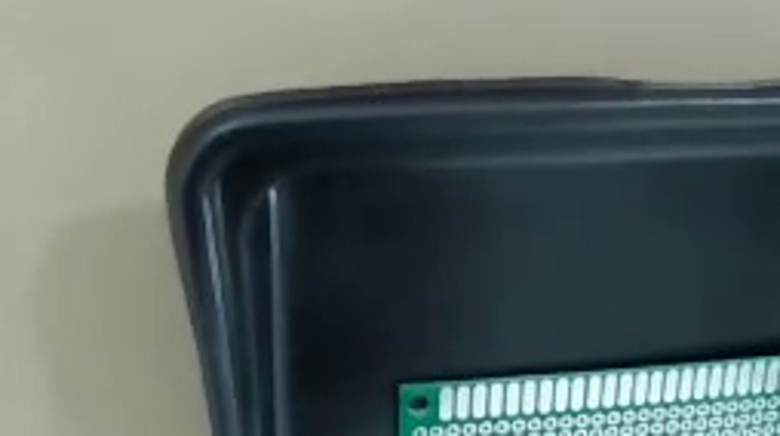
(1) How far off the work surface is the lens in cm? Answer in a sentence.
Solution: The lens's height over the work surface is 14.0cm.
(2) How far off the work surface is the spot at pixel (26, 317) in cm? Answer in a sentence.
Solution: Measured up from the work surface, the spot at pixel (26, 317) is at 0.0cm.
